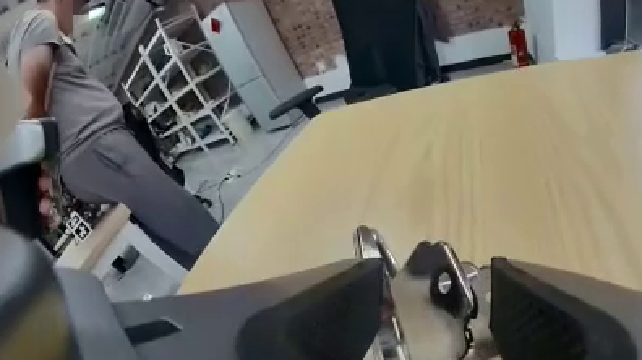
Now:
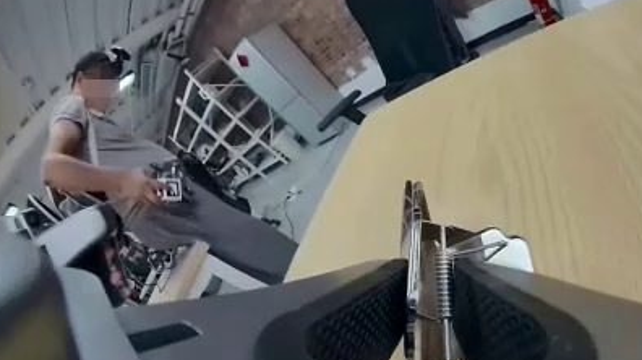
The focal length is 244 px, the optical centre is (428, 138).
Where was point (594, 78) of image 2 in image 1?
[547, 128]
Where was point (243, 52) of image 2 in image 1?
[219, 17]
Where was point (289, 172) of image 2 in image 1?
[233, 153]
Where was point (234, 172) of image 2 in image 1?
[177, 139]
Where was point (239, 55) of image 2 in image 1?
[213, 19]
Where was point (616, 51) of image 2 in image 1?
[575, 105]
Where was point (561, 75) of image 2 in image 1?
[516, 118]
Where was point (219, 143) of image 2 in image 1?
[170, 104]
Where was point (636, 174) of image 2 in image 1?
[568, 233]
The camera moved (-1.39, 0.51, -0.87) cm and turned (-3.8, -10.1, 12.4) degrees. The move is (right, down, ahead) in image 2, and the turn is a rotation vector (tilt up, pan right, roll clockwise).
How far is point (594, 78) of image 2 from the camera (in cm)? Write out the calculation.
In image 1: (547, 128)
Lens distortion: too large to triangulate
Depth ≈ 20.7 cm
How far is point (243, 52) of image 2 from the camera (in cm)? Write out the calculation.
In image 1: (219, 17)
Lens distortion: too large to triangulate
Depth ≈ 217.5 cm
